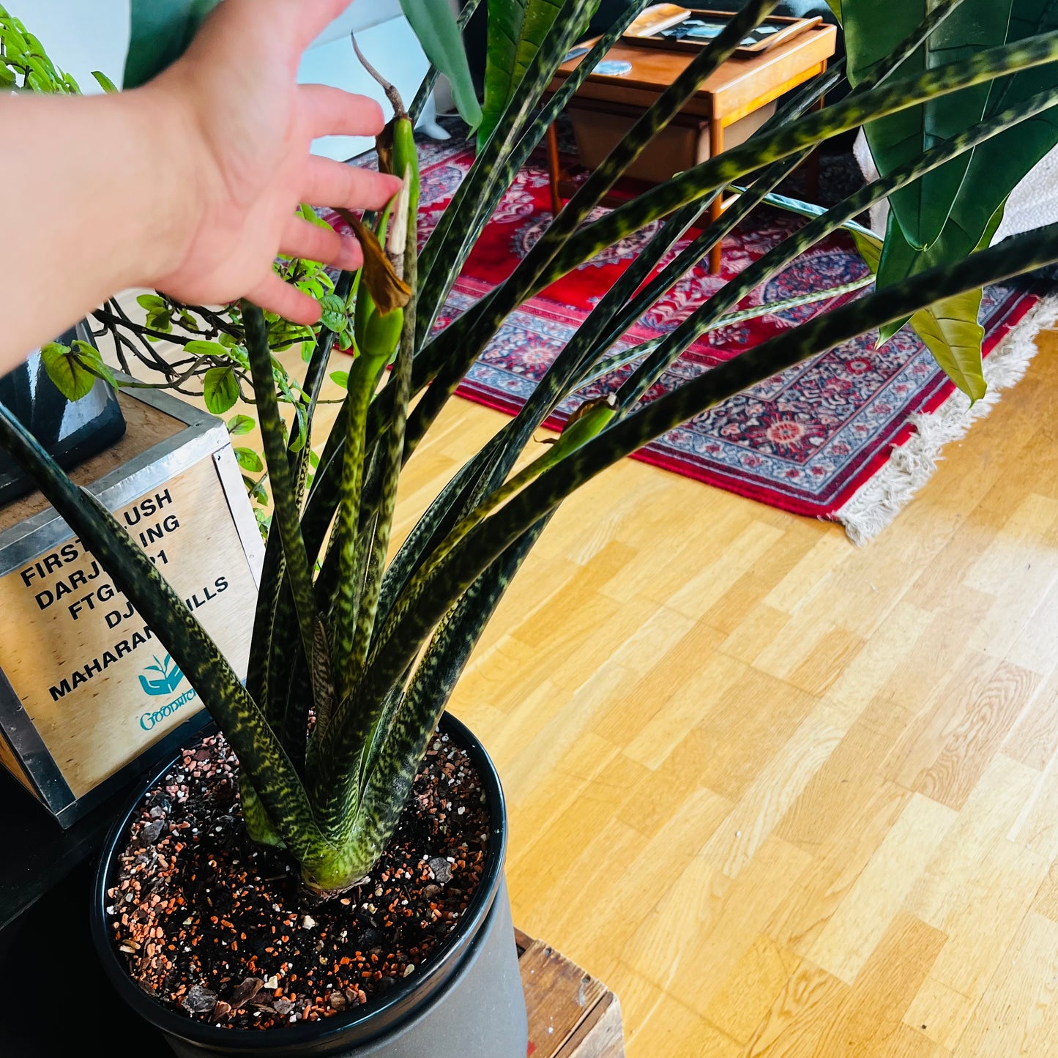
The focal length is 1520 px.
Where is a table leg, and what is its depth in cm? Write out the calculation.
Location: (720, 197)
Edges: (715, 274), (716, 118)
Size in pixels = √((716 - 715)² + (274 - 118)²) = 156 px
True size ≈ 33.2 cm
Distance from the camera = focal length · true size / size in pixels = 1520 · 33.2 / 156 = 323.5 cm
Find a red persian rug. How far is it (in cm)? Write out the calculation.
Location: (788, 416)
Edges: (360, 162), (963, 432)
Size in pixels = √((963 - 360)² + (432 - 162)²) = 661 px
True size ≈ 130.0 cm
Distance from the camera = focal length · true size / size in pixels = 1520 · 130.0 / 661 = 298.9 cm
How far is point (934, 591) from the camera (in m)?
2.441
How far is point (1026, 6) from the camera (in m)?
1.236
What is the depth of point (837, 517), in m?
2.598
